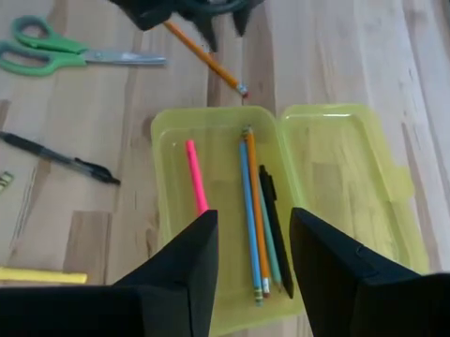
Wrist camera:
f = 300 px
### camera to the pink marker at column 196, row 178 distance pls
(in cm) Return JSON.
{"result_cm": 32.4}

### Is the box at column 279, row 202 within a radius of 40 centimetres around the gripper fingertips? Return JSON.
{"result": true}

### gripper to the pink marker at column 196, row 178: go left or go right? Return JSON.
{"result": "left"}

